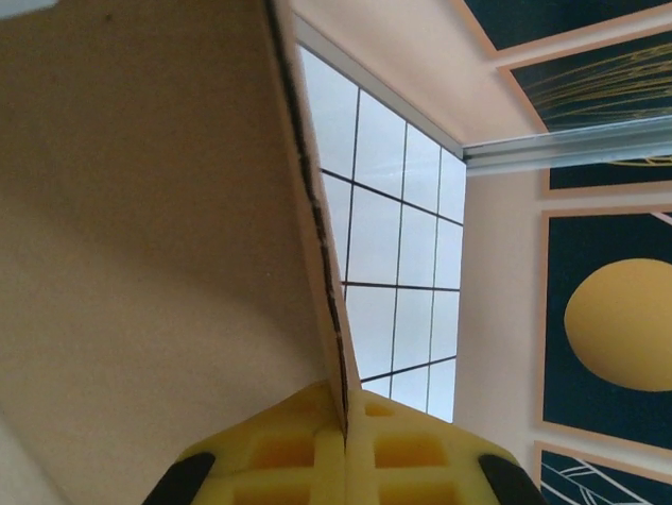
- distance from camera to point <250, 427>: 72 millimeters
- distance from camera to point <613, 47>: 400 millimeters
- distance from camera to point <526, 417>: 628 millimeters
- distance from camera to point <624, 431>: 559 millimeters
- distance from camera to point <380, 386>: 464 millimeters
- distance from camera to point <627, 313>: 572 millimeters
